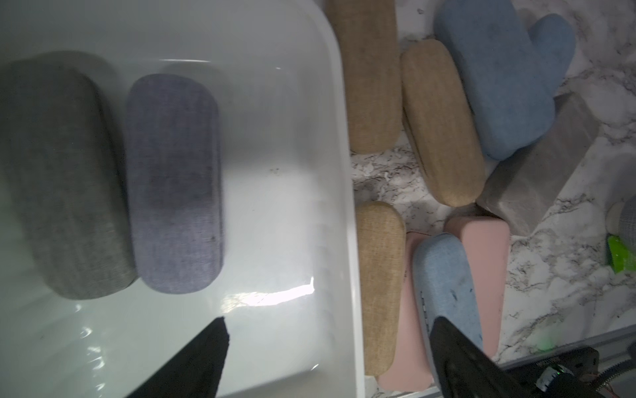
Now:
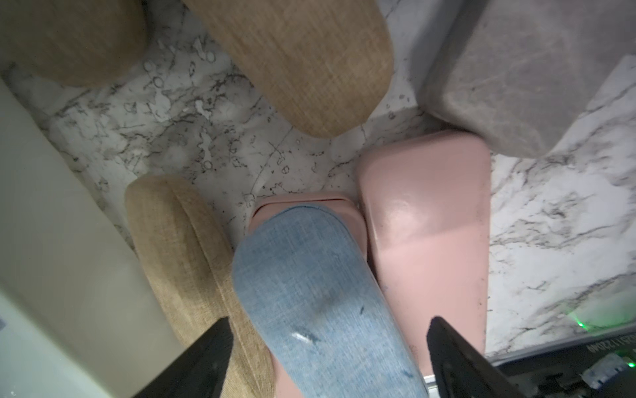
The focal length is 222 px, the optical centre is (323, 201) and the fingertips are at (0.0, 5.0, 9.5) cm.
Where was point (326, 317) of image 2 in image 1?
[460, 288]
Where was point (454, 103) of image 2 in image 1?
[502, 206]
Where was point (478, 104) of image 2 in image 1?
[510, 209]
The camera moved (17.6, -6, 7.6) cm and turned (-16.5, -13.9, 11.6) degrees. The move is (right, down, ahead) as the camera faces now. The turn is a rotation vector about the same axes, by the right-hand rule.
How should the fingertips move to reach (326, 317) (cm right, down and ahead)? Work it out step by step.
In image 1: (460, 288)
Lens distortion: small
Corrected for the turn = (460, 288) rotated by (16.5, 13.9, -11.6) degrees = (549, 192)
Disparity in x = 549 - 326 = 223 px
Pixels from centre = 549 - 323 = 226 px
Depth = (focal length * move right - pixels from centre * move ahead) / disparity = (222 * 17.6 - 226 * 7.6) / 223 = (3907.2 - 1717.6) / 223 = 2189.6 / 223 = 9.8 cm
Right of the camera ~ 0.1 cm
Down from the camera ~ 4.8 cm
From the fingertips = (right, down, depth) - fingertips = (0.1, 4.8, 9.8) - (0.0, 5.0, 9.5) = (0.1, -0.2, 0.3) cm
Between the fingers? yes
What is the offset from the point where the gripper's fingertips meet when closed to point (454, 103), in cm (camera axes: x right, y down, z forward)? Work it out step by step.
In image 1: (502, 206)
Lens distortion: small
Corrected for the turn = (502, 206) rotated by (16.5, 13.9, -11.6) degrees = (623, 74)
Disparity in x = 623 - 454 = 169 px
Pixels from centre = 623 - 323 = 300 px
Depth = (focal length * move right - pixels from centre * move ahead) / disparity = (222 * 17.6 - 300 * 7.6) / 169 = (3907.2 - 2280) / 169 = 1627.2 / 169 = 9.6 cm
Right of the camera ~ 5.7 cm
Down from the camera ~ -4.0 cm
From the fingertips = (right, down, depth) - fingertips = (5.7, -4.0, 9.6) - (0.0, 5.0, 9.5) = (5.7, -9.0, 0.1) cm
Between the fingers? no
